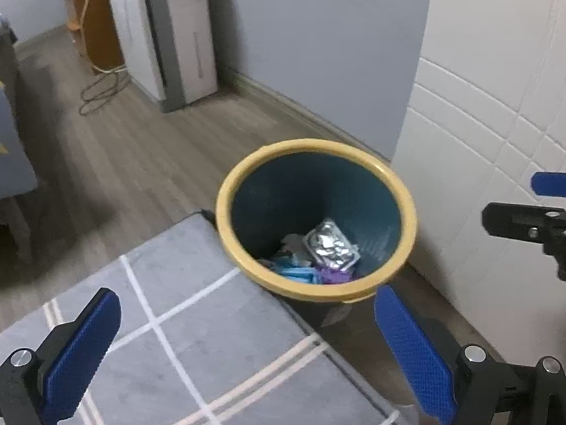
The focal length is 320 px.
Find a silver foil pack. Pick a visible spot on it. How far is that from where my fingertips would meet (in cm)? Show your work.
Where the fingertips would meet: at (249, 283), depth ~ 13.1 cm
Silver foil pack: at (332, 251), depth ~ 55.0 cm
Ahead = object depth - fingertip depth = 55.0 - 13.1 = 41.9 cm
Right of the fingertips ~ 14.9 cm
Down from the fingertips ~ 5.7 cm
Straight-line distance = sqrt(ahead**2 + right**2 + down**2) = sqrt(41.9**2 + 14.9**2 + 5.7**2) = 44.8 cm
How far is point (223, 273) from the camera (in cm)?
37.1
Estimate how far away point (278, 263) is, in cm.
51.9
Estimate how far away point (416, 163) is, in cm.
48.3
